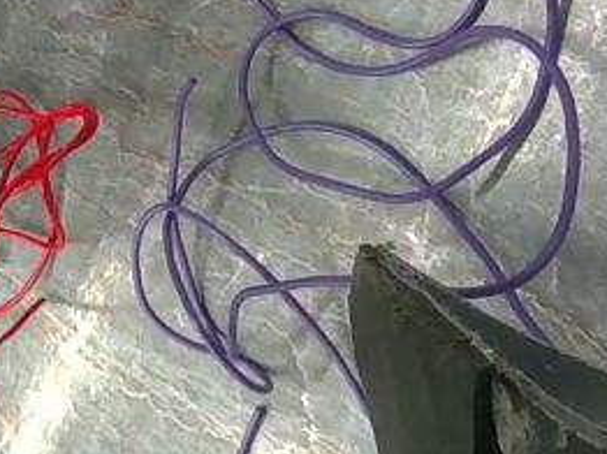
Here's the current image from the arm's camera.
the surface at (137,56) camera range - 8.9 inches.
camera-to-surface at (496,116) distance - 6.9 inches.
sensor-to-surface at (309,170) distance - 7.9 inches.
the surface at (63,91) to the surface at (459,218) straight line - 4.7 inches.
the surface at (344,297) camera distance - 7.9 inches.
distant one of the surface at (459,218), the surface at (63,91) - The surface at (63,91).
distance from camera to the surface at (334,427) - 8.1 inches.
